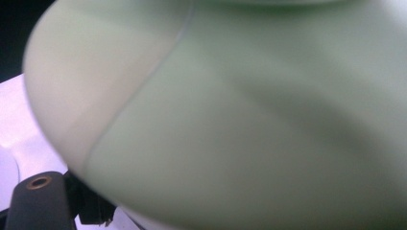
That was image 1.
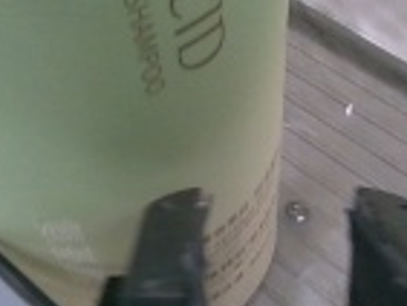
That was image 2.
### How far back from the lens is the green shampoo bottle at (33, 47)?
It's about 0.074 meters away.

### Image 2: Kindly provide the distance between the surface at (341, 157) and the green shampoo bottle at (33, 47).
It's about 0.150 meters.

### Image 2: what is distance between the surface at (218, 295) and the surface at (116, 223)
The distance is about 0.074 meters.

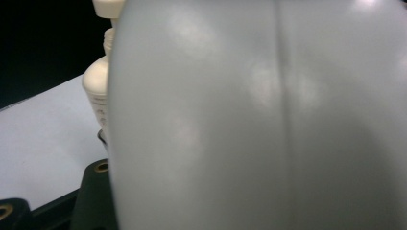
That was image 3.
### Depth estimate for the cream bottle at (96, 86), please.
It's roughly 0.211 meters from the lens.

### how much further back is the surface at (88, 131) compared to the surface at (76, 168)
Roughly 0.052 meters farther from the camera.

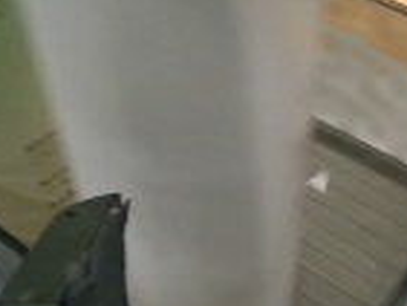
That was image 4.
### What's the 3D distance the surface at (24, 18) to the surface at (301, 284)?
Close to 0.138 meters.

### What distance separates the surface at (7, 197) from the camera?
0.217 meters.

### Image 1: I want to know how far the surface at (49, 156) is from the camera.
I'd say 0.260 meters.

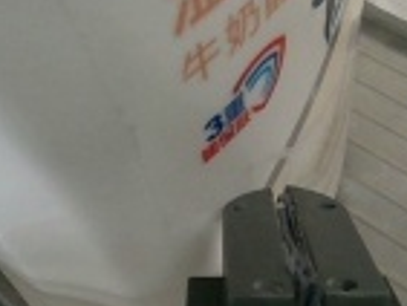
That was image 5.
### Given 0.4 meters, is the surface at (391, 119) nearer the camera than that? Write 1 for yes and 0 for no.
1

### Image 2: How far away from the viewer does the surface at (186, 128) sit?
I'd estimate 0.095 meters.

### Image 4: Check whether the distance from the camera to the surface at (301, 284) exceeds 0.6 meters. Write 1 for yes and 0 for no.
0

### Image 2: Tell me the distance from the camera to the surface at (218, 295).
I'd say 0.155 meters.

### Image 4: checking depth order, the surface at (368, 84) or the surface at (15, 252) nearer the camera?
The surface at (15, 252) sits closer.

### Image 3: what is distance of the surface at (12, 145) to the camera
Somewhere near 0.358 meters.

